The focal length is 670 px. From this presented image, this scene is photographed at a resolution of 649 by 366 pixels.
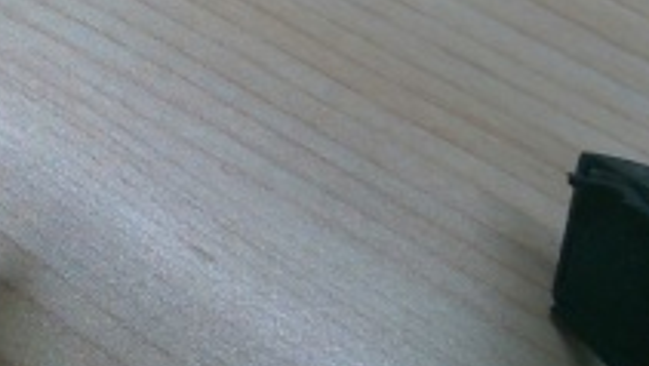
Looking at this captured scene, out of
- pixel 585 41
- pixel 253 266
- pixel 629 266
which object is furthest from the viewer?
pixel 585 41

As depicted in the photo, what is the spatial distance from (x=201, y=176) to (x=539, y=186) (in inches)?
2.16

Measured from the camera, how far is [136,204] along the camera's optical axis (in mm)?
105

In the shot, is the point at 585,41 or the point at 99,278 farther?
the point at 585,41

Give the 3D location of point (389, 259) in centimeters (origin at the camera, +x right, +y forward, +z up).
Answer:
(0.9, 10.7, -1.2)

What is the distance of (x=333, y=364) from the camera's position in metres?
0.100

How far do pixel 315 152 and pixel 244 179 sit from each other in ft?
0.042

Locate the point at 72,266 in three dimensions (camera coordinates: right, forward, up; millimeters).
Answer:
(-39, 100, -13)

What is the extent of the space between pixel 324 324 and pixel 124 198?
1.46 inches

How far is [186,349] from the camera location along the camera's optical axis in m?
0.098

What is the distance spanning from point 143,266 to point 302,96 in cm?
4.0

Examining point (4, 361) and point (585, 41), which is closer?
point (4, 361)

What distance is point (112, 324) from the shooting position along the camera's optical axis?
0.098 meters

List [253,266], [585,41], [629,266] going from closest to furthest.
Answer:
[629,266], [253,266], [585,41]

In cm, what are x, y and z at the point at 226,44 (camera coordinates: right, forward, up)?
(-1.8, 11.9, 2.5)

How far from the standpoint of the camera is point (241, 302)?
10.1cm

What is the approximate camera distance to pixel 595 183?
3.36 inches

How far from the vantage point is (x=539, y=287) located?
10.9 cm

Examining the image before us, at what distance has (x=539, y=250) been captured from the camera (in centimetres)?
11.1

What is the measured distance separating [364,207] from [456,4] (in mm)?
46

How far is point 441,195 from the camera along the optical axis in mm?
113

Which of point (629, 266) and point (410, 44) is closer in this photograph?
point (629, 266)
